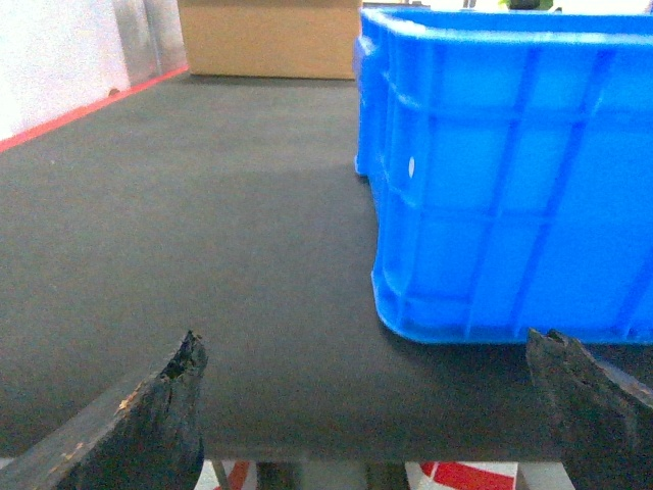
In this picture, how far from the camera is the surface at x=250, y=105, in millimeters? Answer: 827 mm
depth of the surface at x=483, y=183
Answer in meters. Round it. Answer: 0.20 m
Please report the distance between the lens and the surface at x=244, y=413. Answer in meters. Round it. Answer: 0.23 m
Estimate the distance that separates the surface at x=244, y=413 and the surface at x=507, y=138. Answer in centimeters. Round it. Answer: 19 cm
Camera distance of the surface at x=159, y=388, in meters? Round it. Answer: 0.08 m
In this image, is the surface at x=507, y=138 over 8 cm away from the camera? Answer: Yes
